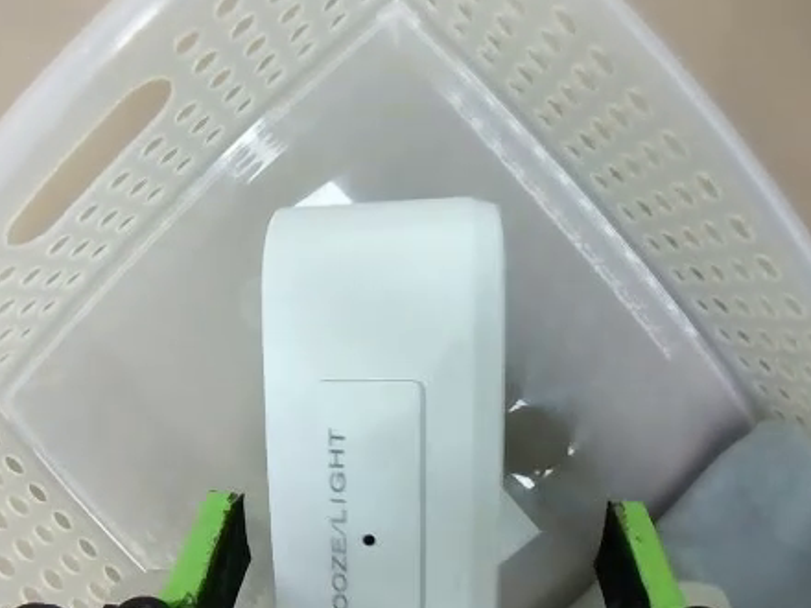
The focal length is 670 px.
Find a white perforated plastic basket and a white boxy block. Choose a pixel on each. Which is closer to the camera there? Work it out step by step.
White perforated plastic basket: at (570, 94), depth ≈ 15.5 cm
White boxy block: at (380, 459), depth ≈ 13.3 cm
Depths: 13.3 < 15.5
Answer: white boxy block
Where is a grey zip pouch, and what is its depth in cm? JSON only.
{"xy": [799, 535], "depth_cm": 14.1}
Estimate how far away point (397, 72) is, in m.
0.198
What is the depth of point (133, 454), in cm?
20.4
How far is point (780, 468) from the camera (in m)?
0.161
